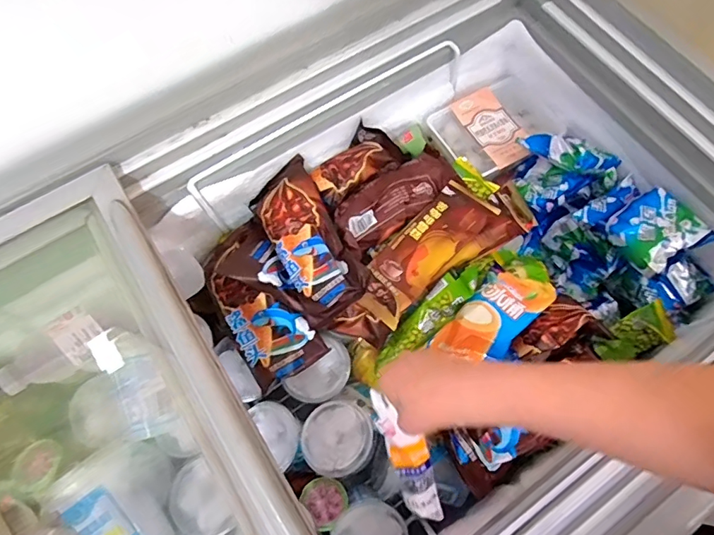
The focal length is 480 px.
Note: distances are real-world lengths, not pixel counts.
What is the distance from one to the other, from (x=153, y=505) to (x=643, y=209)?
0.65 meters

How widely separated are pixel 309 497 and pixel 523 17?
0.70 m

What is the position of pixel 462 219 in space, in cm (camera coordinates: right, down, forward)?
(13.1, -5.9, 59.1)

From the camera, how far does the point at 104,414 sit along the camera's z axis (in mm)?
586

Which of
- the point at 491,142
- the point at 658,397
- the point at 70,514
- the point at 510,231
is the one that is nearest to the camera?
the point at 658,397

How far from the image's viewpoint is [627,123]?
0.62m

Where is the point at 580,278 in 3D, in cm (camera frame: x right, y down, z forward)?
(30.9, 1.5, 65.2)

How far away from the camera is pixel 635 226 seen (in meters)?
0.58

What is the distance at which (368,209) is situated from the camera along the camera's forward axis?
2.033 ft

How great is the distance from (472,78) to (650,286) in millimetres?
421

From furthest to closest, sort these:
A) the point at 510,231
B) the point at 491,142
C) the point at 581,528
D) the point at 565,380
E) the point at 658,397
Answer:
the point at 491,142 > the point at 510,231 > the point at 581,528 > the point at 565,380 > the point at 658,397

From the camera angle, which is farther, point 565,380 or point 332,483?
point 332,483

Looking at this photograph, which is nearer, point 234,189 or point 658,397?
point 658,397

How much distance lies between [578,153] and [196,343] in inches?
19.75

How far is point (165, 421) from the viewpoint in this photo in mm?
526

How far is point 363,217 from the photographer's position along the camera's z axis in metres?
0.61

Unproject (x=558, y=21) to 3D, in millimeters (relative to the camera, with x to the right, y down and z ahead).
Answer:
(279, -340, 654)

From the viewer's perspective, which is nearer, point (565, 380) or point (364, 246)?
point (565, 380)

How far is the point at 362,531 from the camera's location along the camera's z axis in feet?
1.74

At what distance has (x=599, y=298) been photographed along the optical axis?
64.3cm

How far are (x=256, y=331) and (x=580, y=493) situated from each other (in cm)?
38.8

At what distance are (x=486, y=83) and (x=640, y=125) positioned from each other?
0.849ft

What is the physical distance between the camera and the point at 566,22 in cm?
64.9
